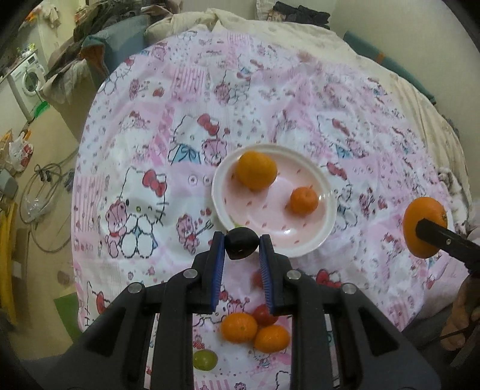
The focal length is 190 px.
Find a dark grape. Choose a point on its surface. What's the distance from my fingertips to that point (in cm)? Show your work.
Where the fingertips would meet: at (240, 240), depth ≈ 13.1 cm
Dark grape: at (241, 247), depth ≈ 11.6 cm
Ahead = object depth - fingertip depth = 11.6 - 13.1 = -1.5 cm
Right of the fingertips ≈ 0.1 cm
Down from the fingertips ≈ 0.1 cm
Straight-line distance = sqrt(ahead^2 + right^2 + down^2) = sqrt((-1.5)^2 + 0.1^2 + 0.1^2) = 1.5 cm
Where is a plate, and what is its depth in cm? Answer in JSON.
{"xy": [326, 232], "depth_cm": 24.8}
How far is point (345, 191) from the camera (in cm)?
30.3
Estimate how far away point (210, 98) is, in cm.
39.0
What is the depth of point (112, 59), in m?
0.26
